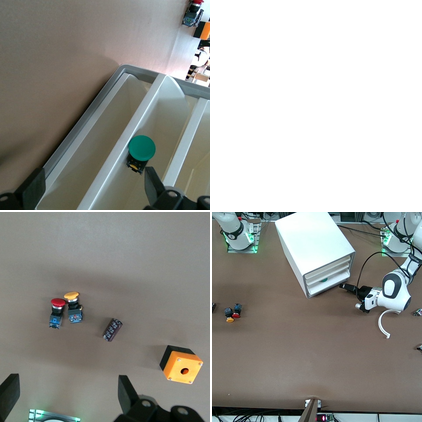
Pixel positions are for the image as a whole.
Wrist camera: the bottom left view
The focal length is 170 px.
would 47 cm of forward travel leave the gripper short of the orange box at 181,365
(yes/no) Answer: No.
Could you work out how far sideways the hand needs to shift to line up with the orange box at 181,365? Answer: It comes to 28.1 cm to the right.
